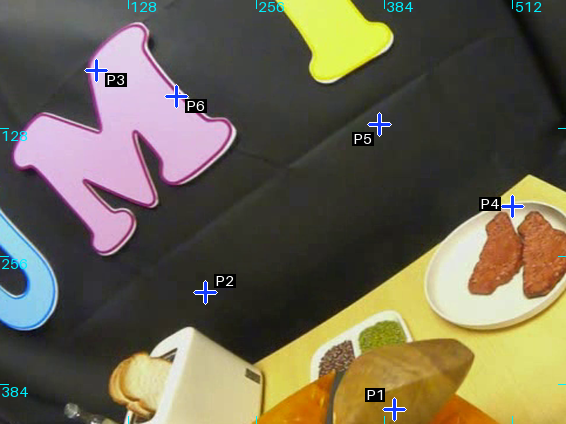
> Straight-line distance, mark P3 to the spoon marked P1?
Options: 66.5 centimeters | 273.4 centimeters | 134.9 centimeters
66.5 centimeters
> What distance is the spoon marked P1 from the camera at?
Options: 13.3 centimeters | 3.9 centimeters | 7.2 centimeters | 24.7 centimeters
7.2 centimeters
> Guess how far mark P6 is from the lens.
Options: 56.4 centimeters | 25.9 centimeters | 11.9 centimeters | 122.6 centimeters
56.4 centimeters
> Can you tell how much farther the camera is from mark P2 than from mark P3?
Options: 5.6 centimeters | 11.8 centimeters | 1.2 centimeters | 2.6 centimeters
11.8 centimeters
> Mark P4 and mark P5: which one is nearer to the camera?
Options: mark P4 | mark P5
mark P4
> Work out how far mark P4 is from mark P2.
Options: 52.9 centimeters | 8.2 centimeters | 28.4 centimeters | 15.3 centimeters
52.9 centimeters
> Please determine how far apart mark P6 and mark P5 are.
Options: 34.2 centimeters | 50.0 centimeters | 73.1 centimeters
34.2 centimeters
